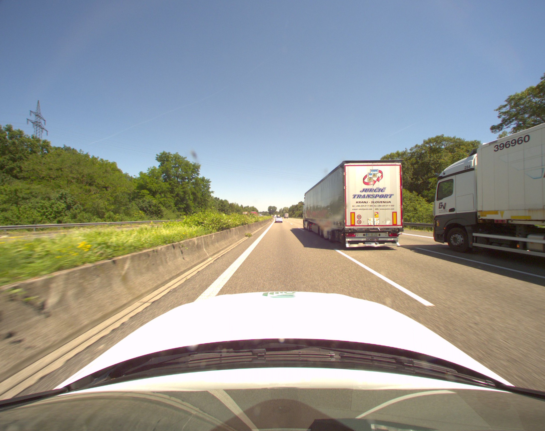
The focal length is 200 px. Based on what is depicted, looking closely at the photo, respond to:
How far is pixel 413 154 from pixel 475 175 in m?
2.17

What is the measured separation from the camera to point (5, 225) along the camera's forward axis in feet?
37.7

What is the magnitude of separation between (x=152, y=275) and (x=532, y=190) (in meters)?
10.1

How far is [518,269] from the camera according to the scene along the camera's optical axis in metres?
5.44

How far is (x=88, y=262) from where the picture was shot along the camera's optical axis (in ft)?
10.5

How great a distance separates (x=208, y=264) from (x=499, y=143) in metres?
10.4

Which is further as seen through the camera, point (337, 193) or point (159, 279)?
point (337, 193)

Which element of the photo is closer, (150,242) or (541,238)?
(150,242)

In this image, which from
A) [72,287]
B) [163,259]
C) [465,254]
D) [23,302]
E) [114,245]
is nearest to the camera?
[23,302]

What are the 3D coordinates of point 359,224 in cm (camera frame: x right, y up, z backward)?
(315, -38, -771)

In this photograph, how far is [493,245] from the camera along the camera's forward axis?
22.4 feet

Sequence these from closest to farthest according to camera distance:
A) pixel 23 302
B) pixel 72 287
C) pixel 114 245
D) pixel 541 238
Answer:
pixel 23 302 < pixel 72 287 < pixel 114 245 < pixel 541 238

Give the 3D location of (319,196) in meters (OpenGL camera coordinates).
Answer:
(3.06, 1.25, -14.36)

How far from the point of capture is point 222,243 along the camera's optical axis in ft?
31.9

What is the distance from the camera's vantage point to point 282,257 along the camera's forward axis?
7.47 metres

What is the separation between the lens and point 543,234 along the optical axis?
5905mm

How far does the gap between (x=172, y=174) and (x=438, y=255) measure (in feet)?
194

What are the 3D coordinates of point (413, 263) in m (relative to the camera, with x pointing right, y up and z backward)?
(4.19, -1.49, -6.25)

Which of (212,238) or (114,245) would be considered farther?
(212,238)

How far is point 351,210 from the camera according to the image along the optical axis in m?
7.83

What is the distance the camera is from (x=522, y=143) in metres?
5.92

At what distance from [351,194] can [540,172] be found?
16.0ft

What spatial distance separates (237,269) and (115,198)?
38465mm
